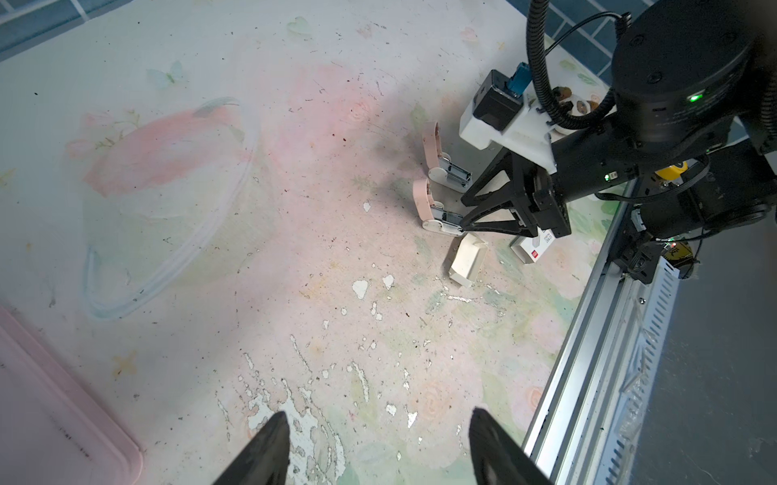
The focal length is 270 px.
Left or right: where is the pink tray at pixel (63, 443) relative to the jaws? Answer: left
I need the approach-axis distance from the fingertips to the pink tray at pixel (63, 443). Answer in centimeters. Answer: 7.8 cm
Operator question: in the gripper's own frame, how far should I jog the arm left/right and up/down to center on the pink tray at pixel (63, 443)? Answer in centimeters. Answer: 25.4 cm to the left / 13.1 cm down
